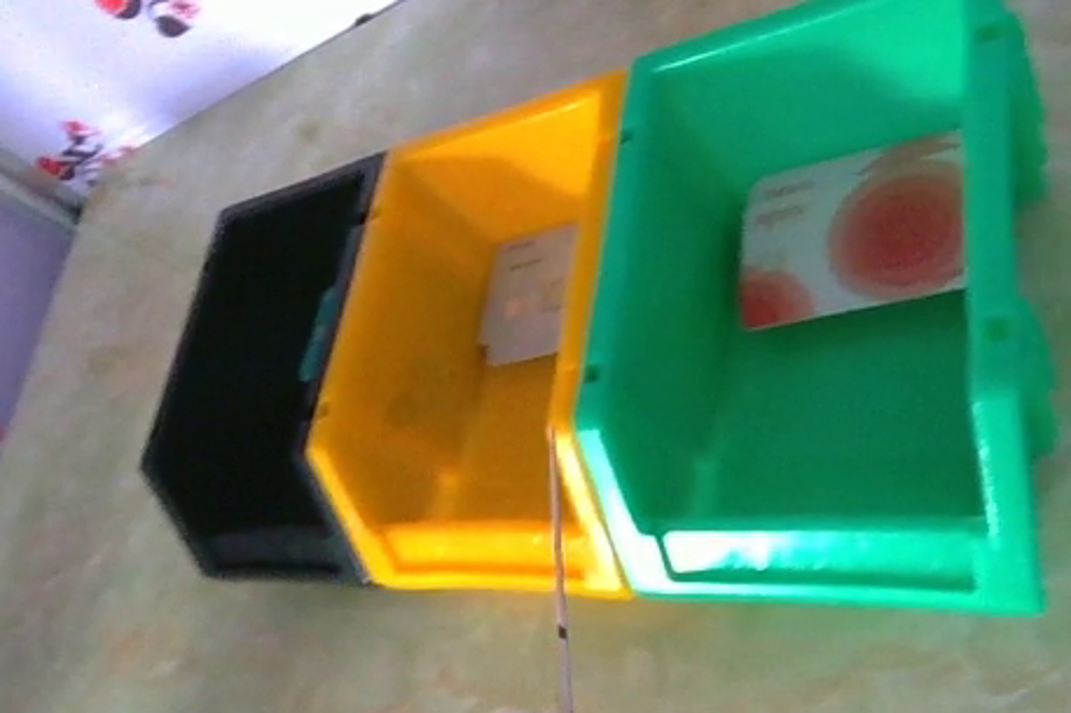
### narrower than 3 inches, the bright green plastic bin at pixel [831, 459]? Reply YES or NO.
NO

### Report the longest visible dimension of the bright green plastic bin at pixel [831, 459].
roughly 7.2 inches

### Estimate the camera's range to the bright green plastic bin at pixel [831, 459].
roughly 11.9 inches

